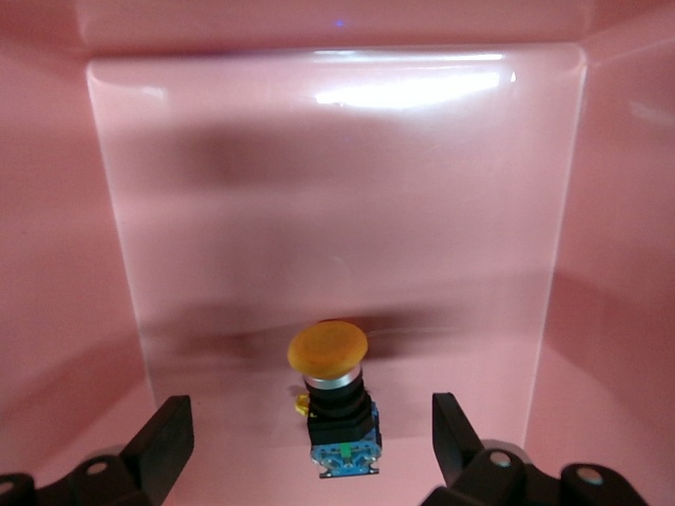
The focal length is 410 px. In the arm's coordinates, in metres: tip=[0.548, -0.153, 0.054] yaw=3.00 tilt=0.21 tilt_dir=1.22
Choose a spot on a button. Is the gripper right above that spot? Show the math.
Button: at (333, 408)
Going straight down, the gripper lands at: (318, 365)
Gap right in the picture ≈ 0.007 m
Gap up in the picture ≈ -0.025 m
Picture right, in the arm's axes = (cos(yaw), sin(yaw)) = (cos(3.00), sin(3.00)) = (-0.990, 0.141)
Picture up, in the arm's axes = (-sin(yaw), cos(yaw)) = (-0.141, -0.990)
Move = gap right × picture right + gap up × picture up = 0.007 × (-0.990, 0.141) + (-0.025) × (-0.141, -0.990) = (-0.003, 0.026) m
Goal = tip + move = (0.548, -0.153) + (-0.003, 0.026) = (0.545, -0.127) m
Distance to move = √((-0.003)² + 0.026²) = 0.026 m
Lined up (within 0.02 m)? 0.026 ≥ 0.02, so no
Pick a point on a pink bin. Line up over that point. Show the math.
Pink bin: at (339, 191)
Going straight down, the gripper lands at: (318, 365)
Gap right in the picture ≈ 0.008 m
Gap up in the picture ≈ 0.076 m
Picture right, in the arm's axes = (cos(yaw), sin(yaw)) = (cos(3.00), sin(3.00)) = (-0.990, 0.141)
Picture up, in the arm's axes = (-sin(yaw), cos(yaw)) = (-0.141, -0.990)
Move = gap right × picture right + gap up × picture up = 0.008 × (-0.990, 0.141) + 0.076 × (-0.141, -0.990) = (-0.019, -0.074) m
Goal = tip + move = (0.548, -0.153) + (-0.019, -0.074) = (0.529, -0.227) m
Distance to move = √((-0.019)² + (-0.074)²) = 0.076 m
Lined up before moving (within 0.02 m)? 0.076 ≥ 0.02, so no
